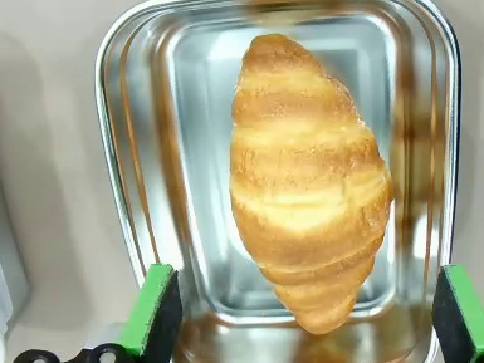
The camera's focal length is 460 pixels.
Measured lengthwise in real life, which is shorter, the golden croissant-shaped bread or the tray near x=170, y=57?
[A] the tray
[B] the golden croissant-shaped bread
B
Relative to the tray near x=170, y=57, which way is the golden croissant-shaped bread in the photo: right or left?
[A] right
[B] left
A
Compared to the golden croissant-shaped bread, is the tray near x=170, y=57 down or up on screen?
[A] down
[B] up
B
